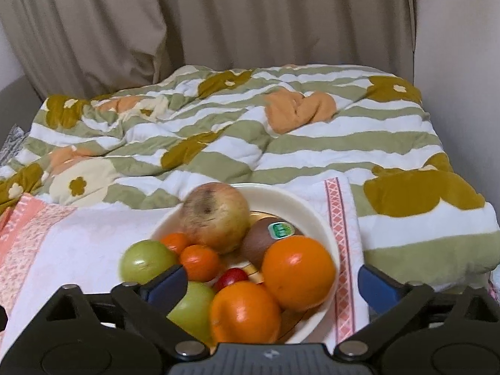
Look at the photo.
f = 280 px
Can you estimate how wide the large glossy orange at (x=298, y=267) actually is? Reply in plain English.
The estimated width of the large glossy orange at (x=298, y=267) is 5.4cm.
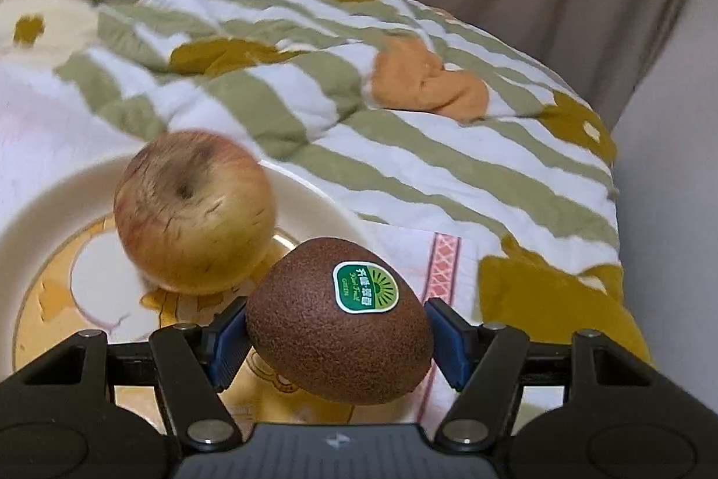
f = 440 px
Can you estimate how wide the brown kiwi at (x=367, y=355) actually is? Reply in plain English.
The estimated width of the brown kiwi at (x=367, y=355) is 5.6cm.
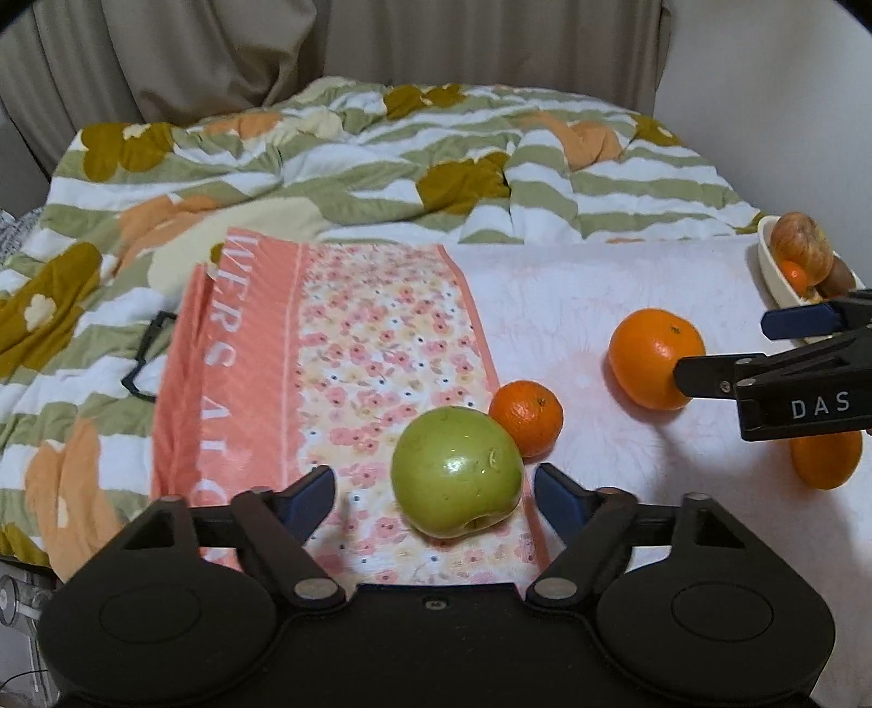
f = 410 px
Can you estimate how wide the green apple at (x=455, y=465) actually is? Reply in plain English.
The estimated width of the green apple at (x=455, y=465) is 5.2cm.
